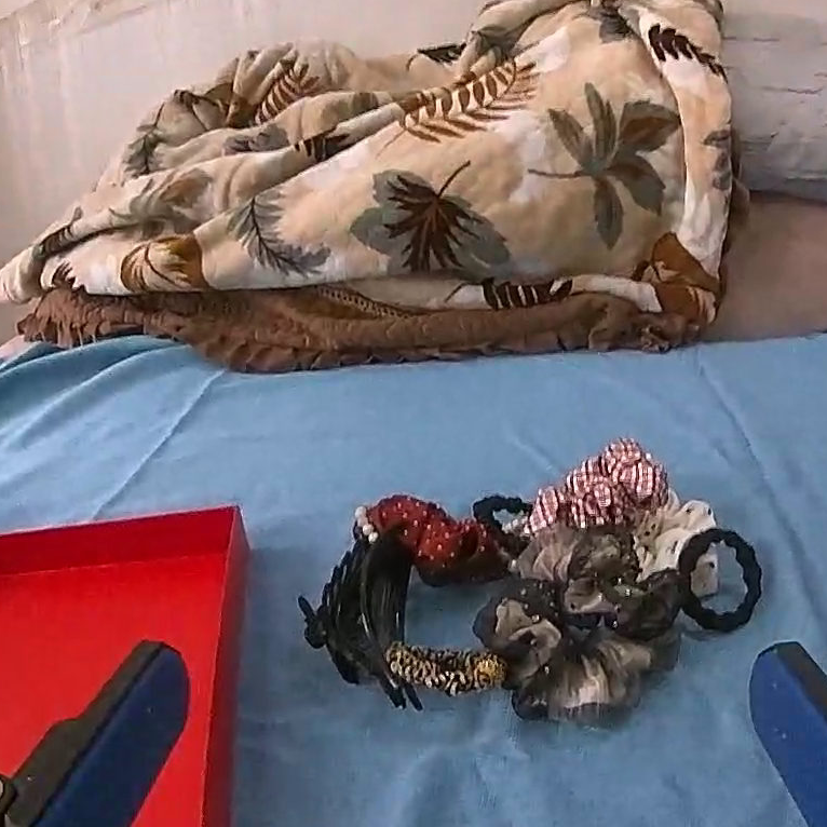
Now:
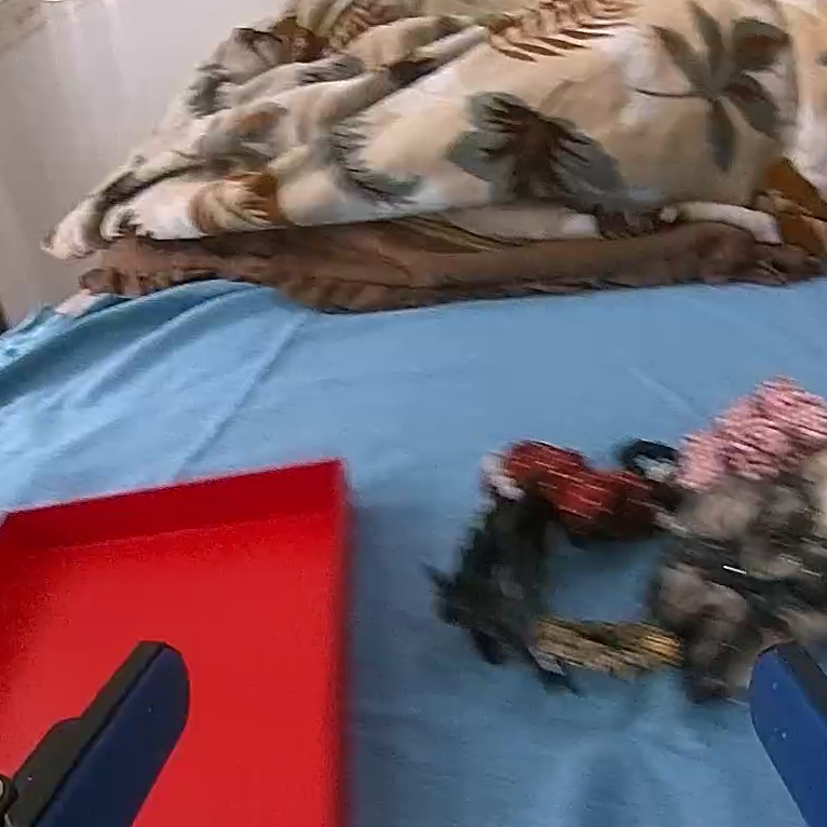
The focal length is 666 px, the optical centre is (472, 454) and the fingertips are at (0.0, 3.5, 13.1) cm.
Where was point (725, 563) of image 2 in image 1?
[550, 601]
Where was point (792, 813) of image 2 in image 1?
[610, 815]
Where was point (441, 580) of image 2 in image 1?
[310, 611]
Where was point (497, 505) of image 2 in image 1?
[363, 549]
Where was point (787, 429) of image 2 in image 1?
[616, 485]
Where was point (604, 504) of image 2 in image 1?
[451, 550]
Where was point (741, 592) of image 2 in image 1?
[560, 625]
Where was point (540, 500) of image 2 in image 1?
[400, 545]
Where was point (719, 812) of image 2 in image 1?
[536, 812]
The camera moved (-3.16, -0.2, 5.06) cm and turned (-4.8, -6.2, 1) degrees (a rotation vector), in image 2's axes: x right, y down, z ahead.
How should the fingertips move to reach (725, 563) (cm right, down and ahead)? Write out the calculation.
In image 1: (550, 601)
Lens distortion: too large to triangulate
Depth by eye ~ 24.2 cm
Right of the camera ~ 9.8 cm
Down from the camera ~ 4.2 cm
From the fingertips = (right, down, depth) - fingertips = (9.8, 4.2, 24.2) - (0.0, 3.5, 13.1) = (9.8, 0.7, 11.1) cm
If I closed now, would that point be between the fingertips? no
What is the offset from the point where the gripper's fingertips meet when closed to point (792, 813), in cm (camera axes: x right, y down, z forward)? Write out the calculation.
In image 1: (610, 815)
Lens distortion: too large to triangulate
Depth by eye ~ 19.4 cm
Right of the camera ~ 11.5 cm
Down from the camera ~ 12.9 cm
From the fingertips = (right, down, depth) - fingertips = (11.5, 12.9, 19.4) - (0.0, 3.5, 13.1) = (11.5, 9.4, 6.3) cm
If I closed now, would that point be between the fingertips? no
